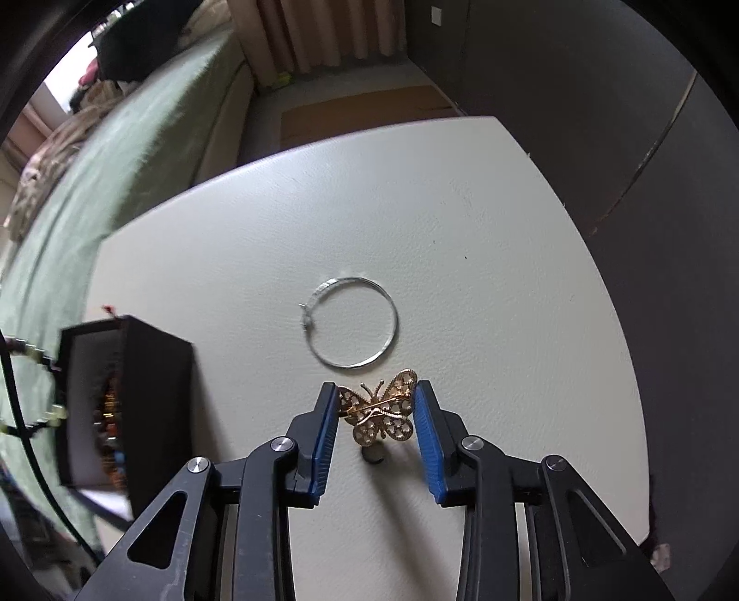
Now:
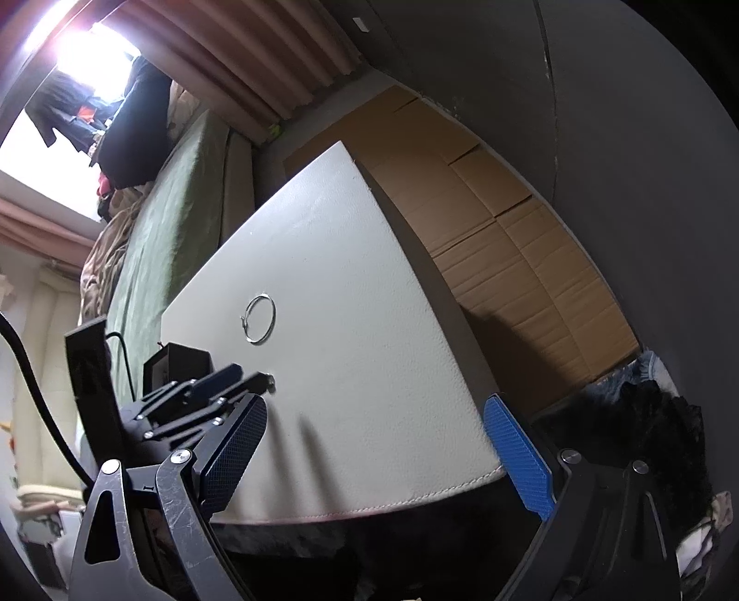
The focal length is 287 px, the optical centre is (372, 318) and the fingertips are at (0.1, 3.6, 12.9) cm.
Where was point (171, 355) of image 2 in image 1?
[128, 335]
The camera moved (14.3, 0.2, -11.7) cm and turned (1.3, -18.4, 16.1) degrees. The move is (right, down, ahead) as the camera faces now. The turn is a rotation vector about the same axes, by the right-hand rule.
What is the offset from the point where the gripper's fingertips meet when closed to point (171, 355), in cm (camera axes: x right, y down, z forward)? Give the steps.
Same point in image 1: (128, 335)
Lens distortion: too large to triangulate
Depth by eye ≈ 25.9 cm
Right of the camera ≈ -22.4 cm
Down from the camera ≈ 4.1 cm
From the fingertips = (right, down, depth) - fingertips = (-22.4, 4.1, 25.9) - (0.1, 3.6, 12.9) = (-22.5, 0.5, 13.0) cm
Would the fingertips close on that exact spot? no
